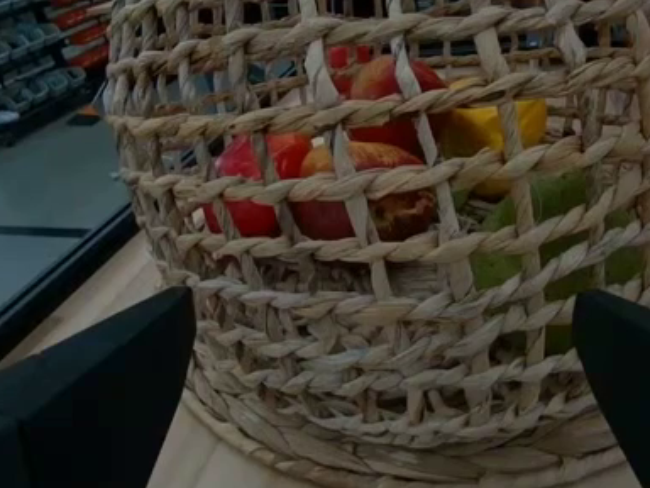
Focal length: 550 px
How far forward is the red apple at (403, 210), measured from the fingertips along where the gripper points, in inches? It's 3.3 inches.
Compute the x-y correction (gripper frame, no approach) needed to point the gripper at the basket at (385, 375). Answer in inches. Move the gripper 0.2 inches to the right and 2.7 inches down.
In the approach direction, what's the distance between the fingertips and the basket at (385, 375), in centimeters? Roughly 7.7 centimeters.
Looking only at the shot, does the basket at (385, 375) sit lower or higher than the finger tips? The basket at (385, 375) is lower in the shot.
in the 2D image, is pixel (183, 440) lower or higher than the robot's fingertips Pixel (183, 440) is lower in the 2D image.
